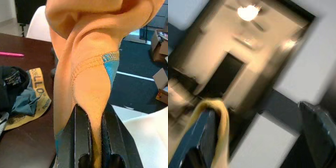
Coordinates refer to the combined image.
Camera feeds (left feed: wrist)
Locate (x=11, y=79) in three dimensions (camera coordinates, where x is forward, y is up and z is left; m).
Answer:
(0.382, 0.011, 0.171)

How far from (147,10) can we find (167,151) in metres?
0.715

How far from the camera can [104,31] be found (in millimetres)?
113

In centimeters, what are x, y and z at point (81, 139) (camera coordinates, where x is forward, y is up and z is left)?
(6.8, -2.2, 0.1)

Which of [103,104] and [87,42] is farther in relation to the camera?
[87,42]

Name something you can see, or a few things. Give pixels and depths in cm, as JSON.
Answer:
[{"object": "pink pen", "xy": [4, 53], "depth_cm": 61.4}]

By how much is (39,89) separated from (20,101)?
0.077 m

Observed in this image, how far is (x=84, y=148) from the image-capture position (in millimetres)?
65

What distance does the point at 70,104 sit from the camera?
11.4 centimetres

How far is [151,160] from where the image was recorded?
657 mm

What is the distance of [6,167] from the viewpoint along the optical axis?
0.271 m

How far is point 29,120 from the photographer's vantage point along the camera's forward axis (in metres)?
0.353

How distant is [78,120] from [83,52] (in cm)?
4.6

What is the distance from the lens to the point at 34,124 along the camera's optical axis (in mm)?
349

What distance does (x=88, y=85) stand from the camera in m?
0.088

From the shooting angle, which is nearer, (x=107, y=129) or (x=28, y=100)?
(x=107, y=129)

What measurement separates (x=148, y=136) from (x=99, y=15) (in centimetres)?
72.0

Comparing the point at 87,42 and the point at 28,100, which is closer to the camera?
the point at 87,42
